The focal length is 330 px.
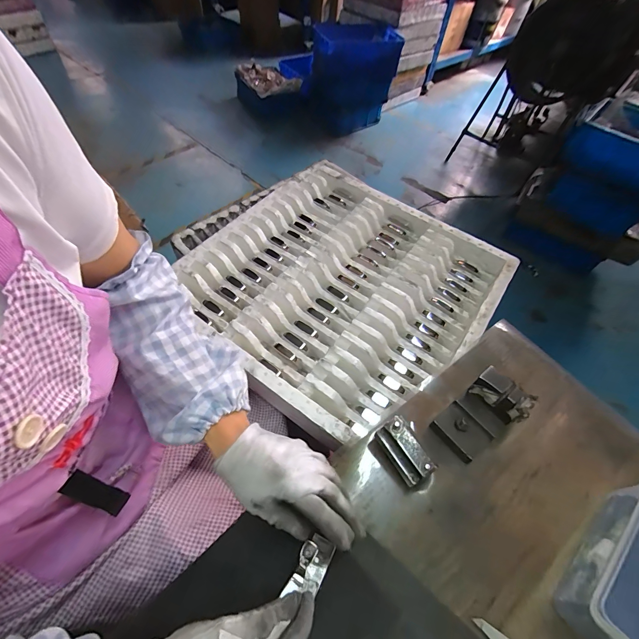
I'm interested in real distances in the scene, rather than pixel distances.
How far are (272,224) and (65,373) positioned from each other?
1.860ft

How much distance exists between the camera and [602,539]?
36.7cm

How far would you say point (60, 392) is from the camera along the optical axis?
0.760 feet

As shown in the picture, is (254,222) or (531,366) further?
(254,222)

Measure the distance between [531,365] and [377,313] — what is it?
25.1 cm

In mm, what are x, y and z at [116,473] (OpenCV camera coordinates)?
(-222, 168, 362)

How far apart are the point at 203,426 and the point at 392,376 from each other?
0.343 meters

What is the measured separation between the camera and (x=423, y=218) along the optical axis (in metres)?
0.782

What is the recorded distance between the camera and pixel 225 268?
66.8 cm

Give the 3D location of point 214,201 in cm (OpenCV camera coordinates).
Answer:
(-68.1, -76.1, 213.8)

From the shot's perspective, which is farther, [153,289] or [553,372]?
[553,372]

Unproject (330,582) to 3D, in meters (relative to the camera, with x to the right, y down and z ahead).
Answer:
(0.011, 0.263, 0.330)

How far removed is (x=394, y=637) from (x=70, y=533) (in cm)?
34.6

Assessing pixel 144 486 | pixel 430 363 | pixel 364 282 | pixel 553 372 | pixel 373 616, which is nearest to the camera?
pixel 373 616

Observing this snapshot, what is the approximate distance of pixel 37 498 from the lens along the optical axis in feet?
0.853

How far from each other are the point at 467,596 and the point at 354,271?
52.6 cm

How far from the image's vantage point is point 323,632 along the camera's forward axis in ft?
1.030

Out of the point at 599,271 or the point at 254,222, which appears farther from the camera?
the point at 599,271

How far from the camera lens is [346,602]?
1.071 ft

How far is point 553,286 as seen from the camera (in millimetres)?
1795

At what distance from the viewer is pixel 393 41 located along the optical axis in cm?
210.4

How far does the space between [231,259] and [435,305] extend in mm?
426

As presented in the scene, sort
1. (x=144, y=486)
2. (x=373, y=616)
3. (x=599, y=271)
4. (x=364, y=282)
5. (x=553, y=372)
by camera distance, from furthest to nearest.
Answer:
(x=599, y=271)
(x=364, y=282)
(x=553, y=372)
(x=144, y=486)
(x=373, y=616)
